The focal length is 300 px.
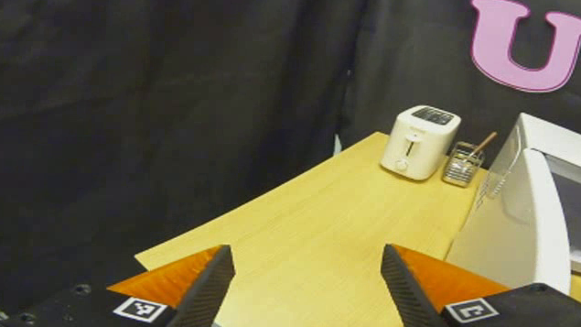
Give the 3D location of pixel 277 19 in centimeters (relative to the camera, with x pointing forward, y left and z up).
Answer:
(58.6, 3.4, 36.6)

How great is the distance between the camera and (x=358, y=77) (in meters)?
0.836

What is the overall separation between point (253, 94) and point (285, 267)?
440 millimetres

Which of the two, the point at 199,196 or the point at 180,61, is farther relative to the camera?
the point at 199,196

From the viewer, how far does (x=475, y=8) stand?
535 mm

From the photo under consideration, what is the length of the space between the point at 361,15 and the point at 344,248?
0.709m

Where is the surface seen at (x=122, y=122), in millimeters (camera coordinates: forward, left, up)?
(472, 313, 79)

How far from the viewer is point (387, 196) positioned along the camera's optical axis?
1.893 feet

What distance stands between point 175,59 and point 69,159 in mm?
294

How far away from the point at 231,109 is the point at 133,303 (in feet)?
1.949

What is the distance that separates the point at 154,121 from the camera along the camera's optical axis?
1.704ft

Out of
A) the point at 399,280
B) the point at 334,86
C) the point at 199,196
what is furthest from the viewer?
the point at 334,86

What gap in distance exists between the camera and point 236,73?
59.6 cm

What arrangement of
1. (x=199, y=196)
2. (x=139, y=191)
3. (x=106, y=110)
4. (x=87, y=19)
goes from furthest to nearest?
(x=199, y=196) → (x=139, y=191) → (x=106, y=110) → (x=87, y=19)

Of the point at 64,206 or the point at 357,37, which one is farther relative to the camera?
the point at 357,37

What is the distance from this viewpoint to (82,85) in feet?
1.266

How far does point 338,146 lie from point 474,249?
2.463ft

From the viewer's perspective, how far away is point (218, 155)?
669mm

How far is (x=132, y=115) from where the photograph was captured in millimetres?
482

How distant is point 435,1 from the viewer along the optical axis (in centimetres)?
59.5

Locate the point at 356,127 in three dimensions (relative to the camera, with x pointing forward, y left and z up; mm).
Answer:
(932, -216, 132)

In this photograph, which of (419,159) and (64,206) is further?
(419,159)

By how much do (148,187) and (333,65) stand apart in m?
0.609
